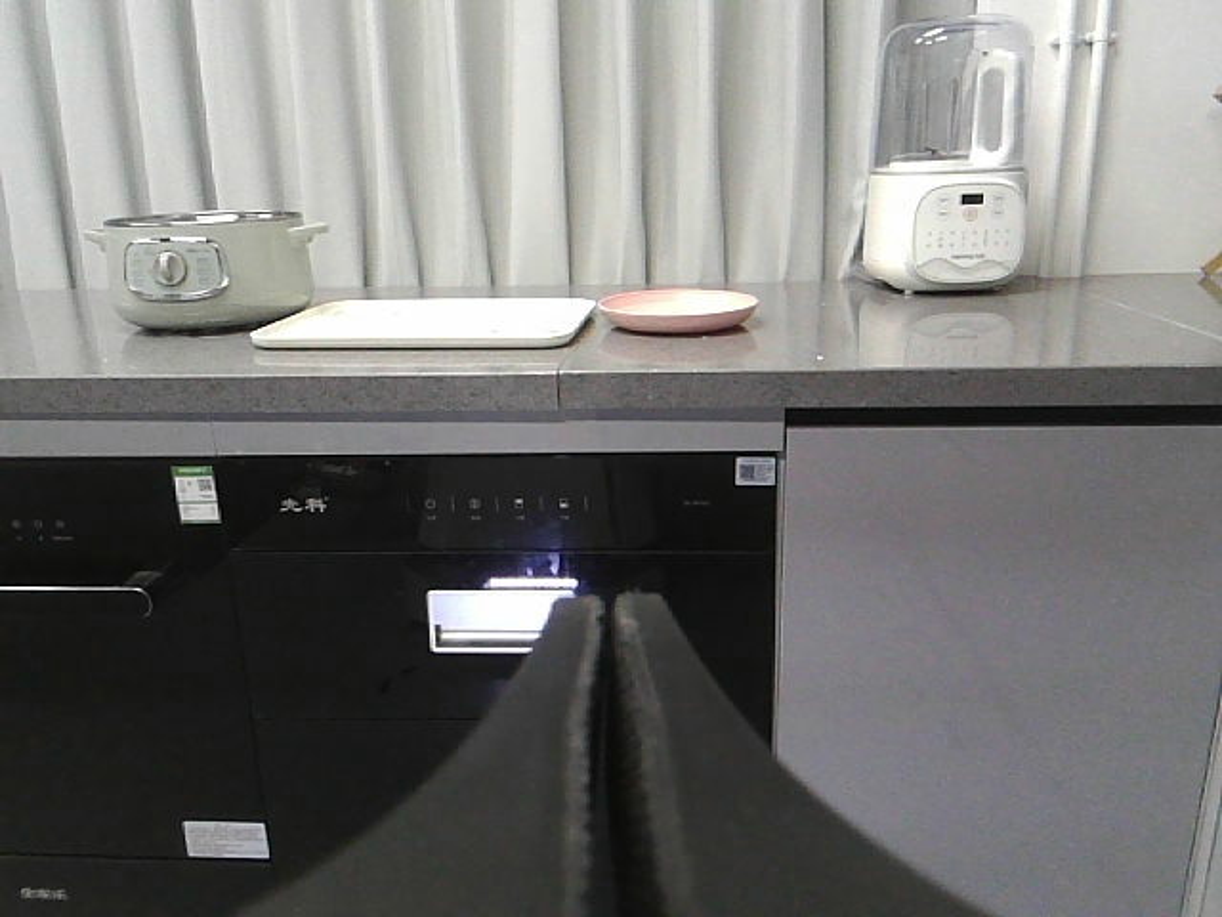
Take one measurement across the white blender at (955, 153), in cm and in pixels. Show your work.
Actual size ≈ 22.3 cm
Opposite edges: (876, 151), (1023, 155)
Apparent size = √((1023 − 876)² + (155 − 151)²) = 147 px
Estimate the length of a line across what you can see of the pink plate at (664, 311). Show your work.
Actual size ≈ 19.0 cm
Opposite edges: (600, 311), (753, 311)
Apparent size = 753 − 600 = 153 px
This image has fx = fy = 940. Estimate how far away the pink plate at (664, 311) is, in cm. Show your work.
Depth = focal length × actual size / apparent size = 940 × 19.0 / 153 = 116.7 cm
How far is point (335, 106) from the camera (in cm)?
152.9
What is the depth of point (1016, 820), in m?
1.06
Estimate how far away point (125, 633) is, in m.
1.08
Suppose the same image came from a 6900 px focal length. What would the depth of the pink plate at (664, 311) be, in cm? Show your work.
Depth = focal length × actual size / apparent size = 6900 × 19.0 / 153 = 856.9 cm
